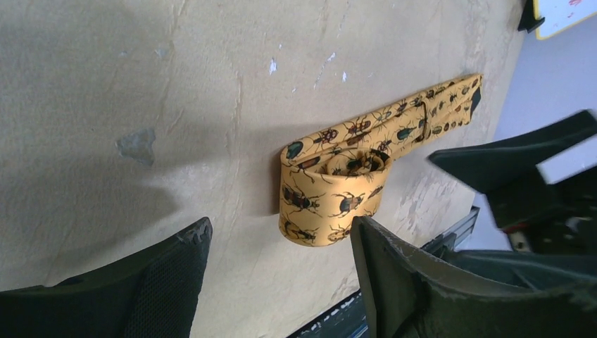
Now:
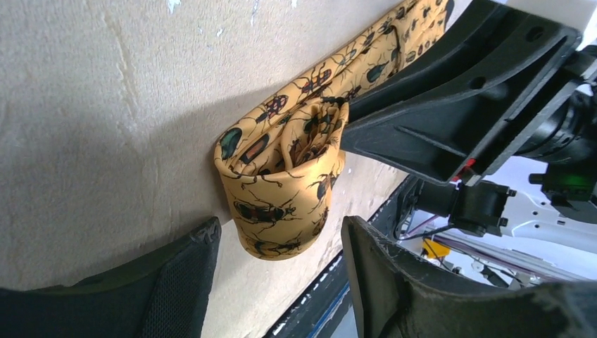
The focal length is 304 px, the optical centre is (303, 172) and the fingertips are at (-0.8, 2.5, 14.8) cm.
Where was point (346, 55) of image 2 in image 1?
[382, 114]
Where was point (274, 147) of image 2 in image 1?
[321, 165]
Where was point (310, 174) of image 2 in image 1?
[338, 185]
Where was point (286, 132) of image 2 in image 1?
[333, 160]
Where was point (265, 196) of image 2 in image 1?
[301, 185]
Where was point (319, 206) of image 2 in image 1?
[340, 218]
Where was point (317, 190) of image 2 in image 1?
[340, 202]
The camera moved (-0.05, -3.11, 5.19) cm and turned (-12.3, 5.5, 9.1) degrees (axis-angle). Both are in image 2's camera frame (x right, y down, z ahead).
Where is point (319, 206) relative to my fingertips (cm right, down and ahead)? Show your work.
Match in image 1: (340, 218)
Lens distortion: small
With the camera's turn undone = (340, 218) rotated by (12.3, -5.5, -9.1) degrees = (312, 148)
Parallax in y = 148 − 206 = -58 px
Pixels from centre = 148 − 172 = -24 px
Depth = (focal length × move down − pixels from centre × move ahead) ÷ parallax = (304 × (-3.11) − (-24) × 5.19) ÷ (-58) = (-945.44 − (-124.56)) ÷ (-58) = -820.88 ÷ (-58) = 14.2 cm
Right of the camera = (x − centre x) × depth ÷ focal length = (319 − 303) × 14.2 ÷ 304 = 0.7 cm
Down from the camera = (y − centre y) × depth ÷ focal length = (206 − 172) × 14.2 ÷ 304 = 1.6 cm
From the fingertips = (right, down, depth) − fingertips = (0.7, 1.6, 14.2) − (-0.8, 2.5, 14.8) = (1.5, -0.9, -0.6) cm
Between the fingers? maybe
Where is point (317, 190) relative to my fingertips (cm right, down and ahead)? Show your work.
Match in image 1: (340, 202)
Lens distortion: small
With the camera's turn undone = (340, 202) rotated by (12.3, -5.5, -9.1) degrees = (310, 133)
Parallax in y = 133 − 190 = -57 px
Pixels from centre = 133 − 172 = -39 px
Depth = (focal length × move down − pixels from centre × move ahead) ÷ parallax = (304 × (-3.11) − (-39) × 5.19) ÷ (-57) = (-945.44 − (-202.41)) ÷ (-57) = -743.03 ÷ (-57) = 13.0 cm
Right of the camera = (x − centre x) × depth ÷ focal length = (317 − 303) × 13.0 ÷ 304 = 0.6 cm
Down from the camera = (y − centre y) × depth ÷ focal length = (190 − 172) × 13.0 ÷ 304 = 0.8 cm
From the fingertips = (right, down, depth) − fingertips = (0.6, 0.8, 13.0) − (-0.8, 2.5, 14.8) = (1.4, -1.7, -1.8) cm
Between the fingers? no
